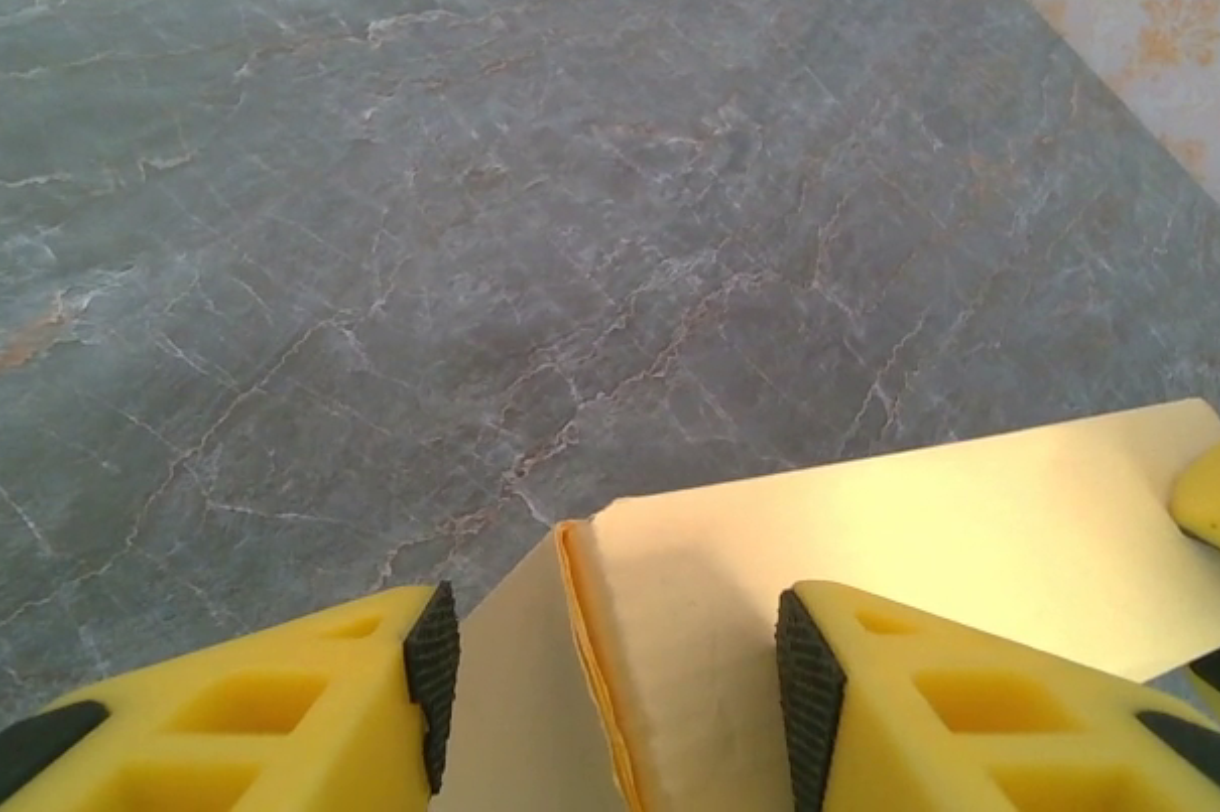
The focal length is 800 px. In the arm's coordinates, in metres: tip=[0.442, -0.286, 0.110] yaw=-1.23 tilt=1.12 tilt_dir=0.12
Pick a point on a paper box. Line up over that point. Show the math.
Paper box: pixel (620, 690)
Going straight down, the gripper lands at: (613, 623)
Gap right in the picture ~ -0.002 m
Gap up in the picture ~ -0.008 m
Picture right, in the arm's axes = (cos(yaw), sin(yaw)) = (cos(-1.23), sin(-1.23)) = (0.334, -0.942)
Picture up, in the arm's axes = (-sin(yaw), cos(yaw)) = (0.942, 0.334)
Move = gap right * picture right + gap up * picture up = -0.002 * (0.334, -0.942) + (-0.008) * (0.942, 0.334) = (-0.008, -0.001) m
Target = tip + move = (0.442, -0.286) + (-0.008, -0.001) = (0.434, -0.287) m
Length of the move = sqrt((-0.008)**2 + (-0.001)**2) = 0.008 m
Already lined up (within 0.02 m)? 0.008 < 0.02, so yes
